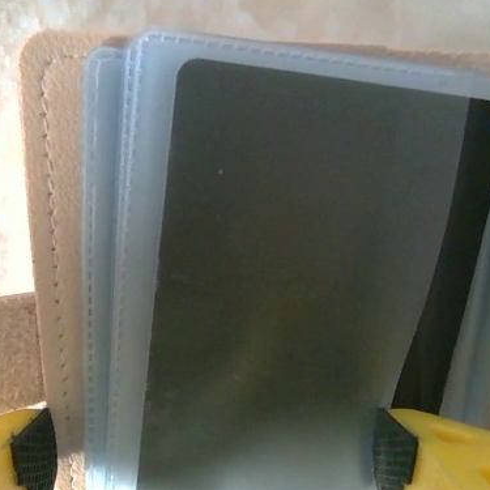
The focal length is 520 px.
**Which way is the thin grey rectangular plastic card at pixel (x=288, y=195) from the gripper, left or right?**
Right, judging by the image.

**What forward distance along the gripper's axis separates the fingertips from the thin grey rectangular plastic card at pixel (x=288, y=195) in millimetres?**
6 millimetres forward.

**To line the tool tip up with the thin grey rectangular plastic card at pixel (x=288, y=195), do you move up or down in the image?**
Go up to aim at the thin grey rectangular plastic card at pixel (x=288, y=195).

